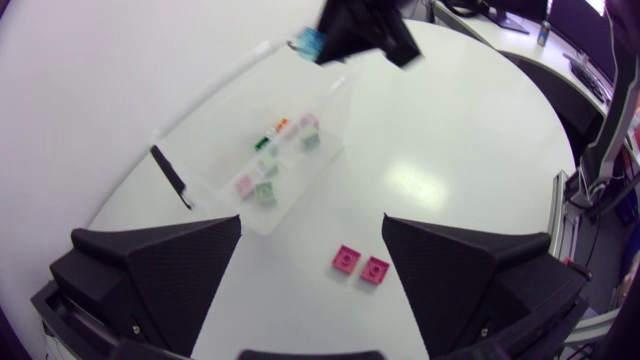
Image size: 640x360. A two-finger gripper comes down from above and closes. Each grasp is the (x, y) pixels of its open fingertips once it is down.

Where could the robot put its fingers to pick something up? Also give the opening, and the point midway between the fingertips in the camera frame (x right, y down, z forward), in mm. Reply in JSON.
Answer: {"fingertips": [[327, 279], [365, 242]], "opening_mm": 78, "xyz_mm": [52, 142, 303]}

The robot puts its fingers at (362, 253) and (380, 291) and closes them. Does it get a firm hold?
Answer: No

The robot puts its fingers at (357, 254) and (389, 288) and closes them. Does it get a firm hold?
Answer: No

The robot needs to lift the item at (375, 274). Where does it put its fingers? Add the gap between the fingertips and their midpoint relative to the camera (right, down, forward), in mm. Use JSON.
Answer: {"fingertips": [[366, 286], [381, 256]], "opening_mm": 49, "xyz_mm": [90, 154, 288]}

